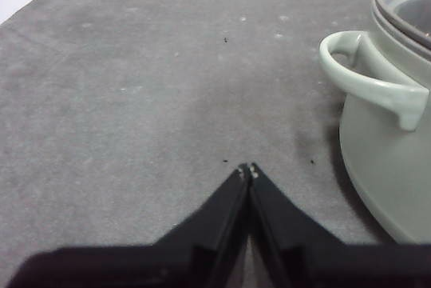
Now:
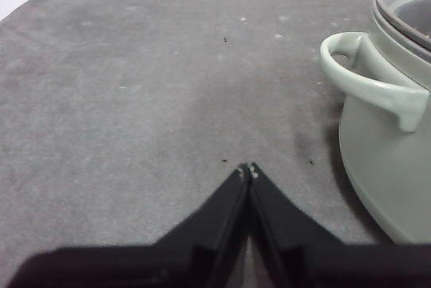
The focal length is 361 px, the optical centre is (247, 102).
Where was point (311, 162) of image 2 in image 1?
[312, 162]
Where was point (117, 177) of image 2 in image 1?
[118, 178]
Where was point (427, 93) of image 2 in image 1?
[427, 91]
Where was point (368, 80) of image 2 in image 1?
[368, 79]
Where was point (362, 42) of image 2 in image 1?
[362, 40]
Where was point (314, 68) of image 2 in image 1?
[314, 68]
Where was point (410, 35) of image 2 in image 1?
[410, 34]
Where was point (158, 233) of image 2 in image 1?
[159, 233]
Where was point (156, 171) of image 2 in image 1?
[157, 172]
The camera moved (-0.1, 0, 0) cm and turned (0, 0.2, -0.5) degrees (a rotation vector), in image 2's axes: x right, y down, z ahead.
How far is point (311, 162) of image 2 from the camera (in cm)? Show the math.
Same point in image 1: (312, 162)
Lens distortion: small
With the camera's turn undone = (312, 162) rotated by (0, -0.2, 0.5) degrees = (310, 163)
Parallax in x = 310 - 311 = -1 px, too small to triangulate
Depth by eye: about 30.8 cm
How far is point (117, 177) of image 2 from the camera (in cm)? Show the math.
Same point in image 1: (118, 178)
Lens distortion: small
With the camera's turn undone = (118, 178) rotated by (0, -0.2, 0.5) degrees = (116, 177)
Parallax in x = 116 - 117 = -1 px, too small to triangulate
Depth by eye: about 29.2 cm
